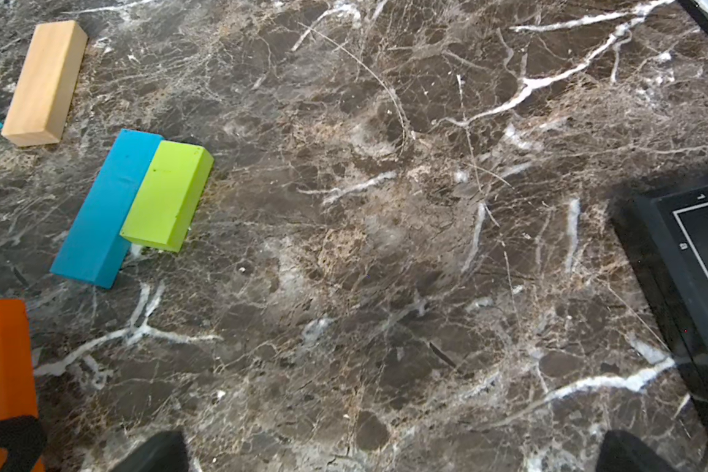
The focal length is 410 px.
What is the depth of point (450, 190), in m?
0.250
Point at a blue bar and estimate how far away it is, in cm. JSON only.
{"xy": [94, 251], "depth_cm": 23.3}
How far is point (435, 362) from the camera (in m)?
0.214
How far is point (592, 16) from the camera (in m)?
0.294
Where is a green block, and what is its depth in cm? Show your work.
Pixel: (159, 217)
Opposite edges: (148, 245), (189, 145)
Apparent size = √((189 − 148)² + (245 − 145)²) = 108 px
Real size ≈ 6.2 cm
Depth = focal length × real size / apparent size = 410 × 6.2 / 108 = 23.5 cm
